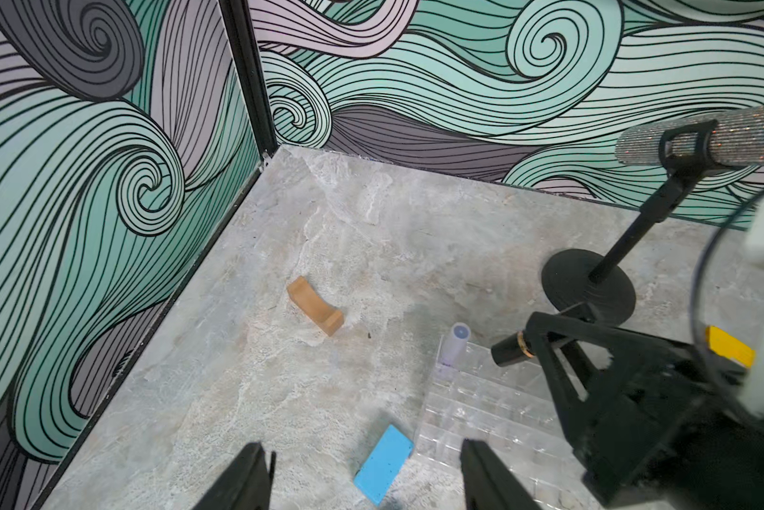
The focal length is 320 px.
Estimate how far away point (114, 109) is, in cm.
32.8
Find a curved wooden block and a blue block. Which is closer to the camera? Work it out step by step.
Curved wooden block: at (321, 312), depth ≈ 39.1 cm
Blue block: at (378, 471), depth ≈ 28.2 cm
Depths: 28.2 < 39.1
Closer: blue block
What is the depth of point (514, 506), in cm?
6.7
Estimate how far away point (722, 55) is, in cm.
38.6
